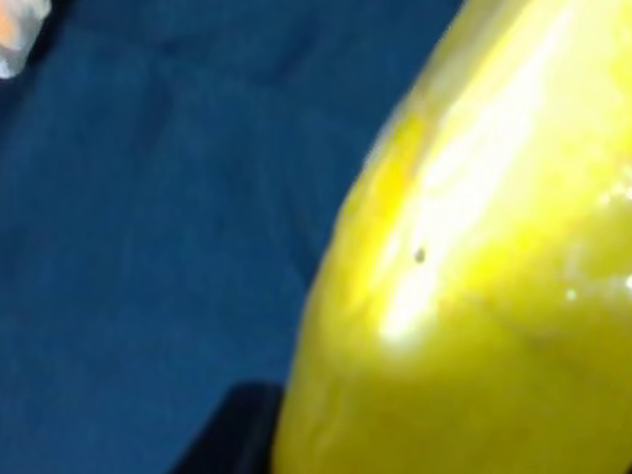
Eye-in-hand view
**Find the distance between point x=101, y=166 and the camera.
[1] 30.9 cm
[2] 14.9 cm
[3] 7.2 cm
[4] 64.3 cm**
1

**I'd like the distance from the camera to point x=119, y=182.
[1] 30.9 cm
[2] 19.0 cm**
1

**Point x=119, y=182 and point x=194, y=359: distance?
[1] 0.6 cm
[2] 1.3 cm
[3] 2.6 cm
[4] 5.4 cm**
4

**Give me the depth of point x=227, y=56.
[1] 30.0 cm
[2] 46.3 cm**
1

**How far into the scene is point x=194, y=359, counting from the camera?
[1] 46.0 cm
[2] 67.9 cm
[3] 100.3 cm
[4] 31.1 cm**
4

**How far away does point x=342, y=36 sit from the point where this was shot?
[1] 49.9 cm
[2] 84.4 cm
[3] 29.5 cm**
3

